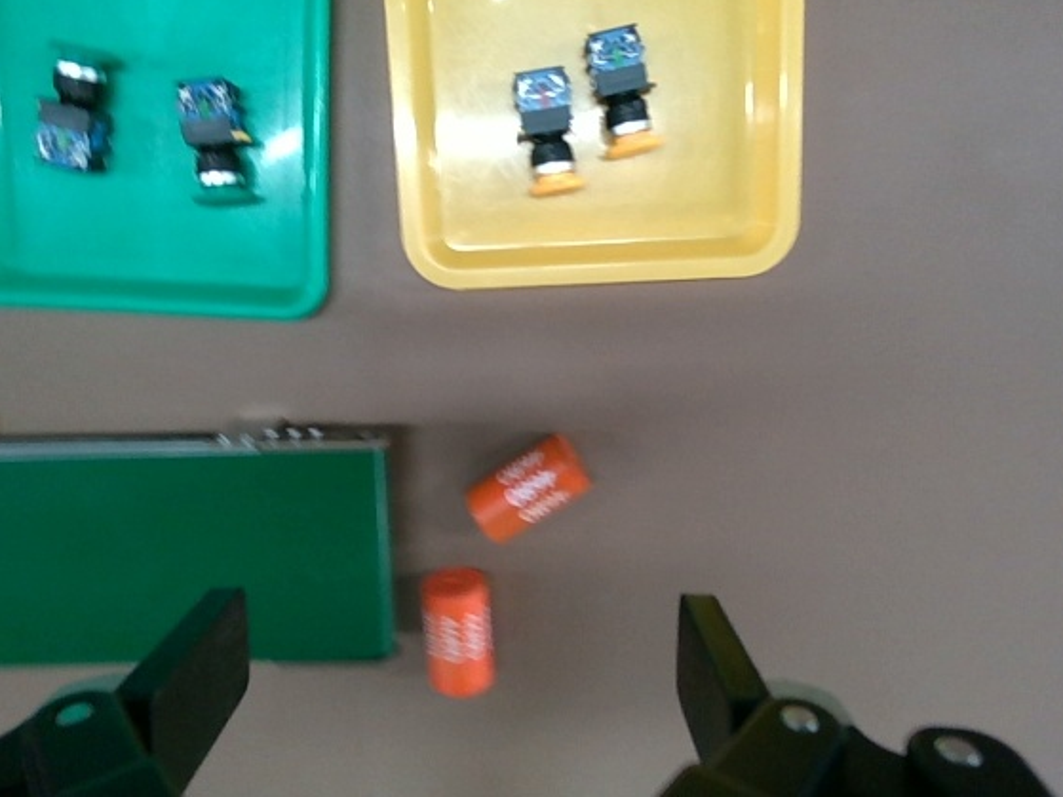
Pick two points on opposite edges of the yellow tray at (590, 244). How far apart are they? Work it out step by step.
Actual size ≈ 26.5 cm
Edge pixels: (392, 86), (801, 86)
Size in the image = 801 − 392 = 409 px
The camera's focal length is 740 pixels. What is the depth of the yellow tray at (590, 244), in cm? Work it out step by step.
Distance = focal length × actual size ÷ size in the image = 740 × 26.5 ÷ 409 = 47.9 cm
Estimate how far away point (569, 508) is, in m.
0.556
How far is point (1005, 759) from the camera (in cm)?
9.4
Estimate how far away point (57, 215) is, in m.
0.508
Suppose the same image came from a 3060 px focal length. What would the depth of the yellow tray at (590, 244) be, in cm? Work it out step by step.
Distance = focal length × actual size ÷ size in the image = 3060 × 26.5 ÷ 409 = 198.3 cm
